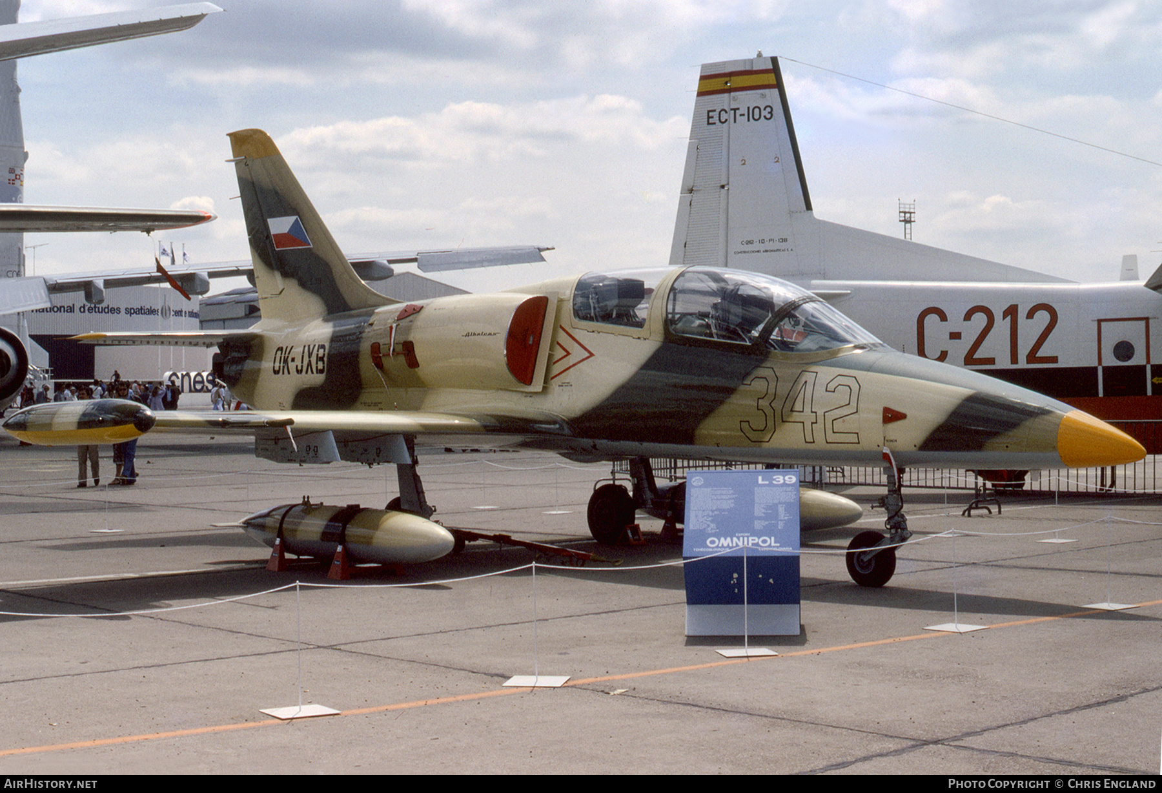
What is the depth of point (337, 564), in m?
11.086
